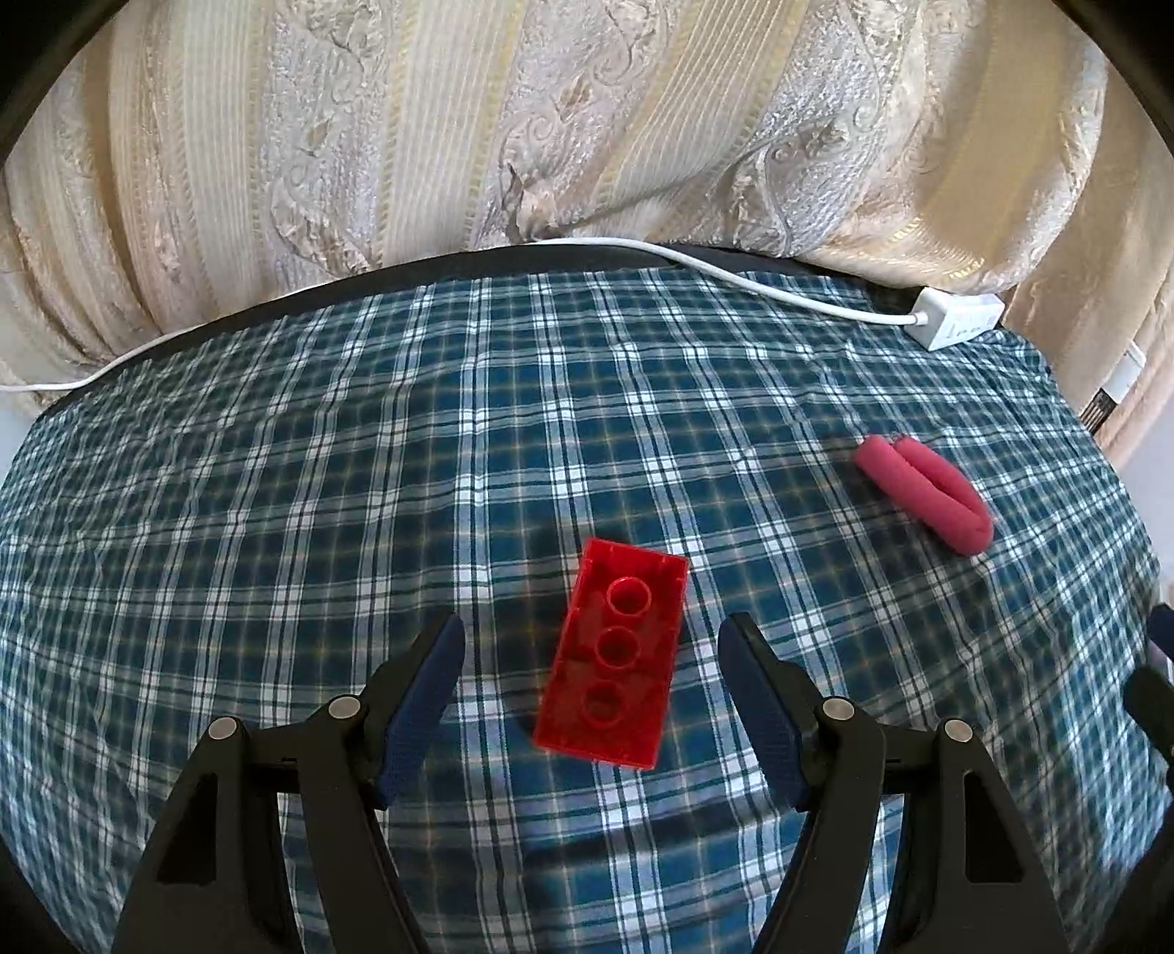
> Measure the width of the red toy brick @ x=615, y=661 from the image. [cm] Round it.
3
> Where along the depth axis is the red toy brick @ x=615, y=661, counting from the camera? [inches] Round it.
5
